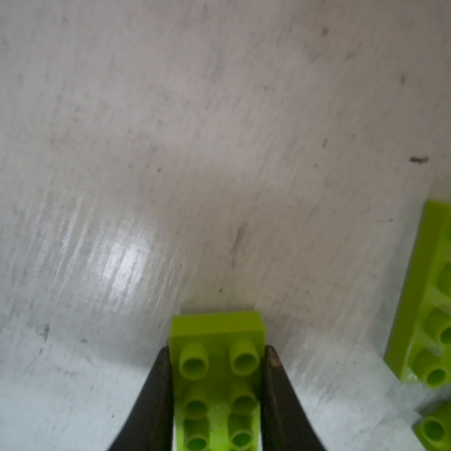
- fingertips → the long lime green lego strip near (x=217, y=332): 1.9 centimeters
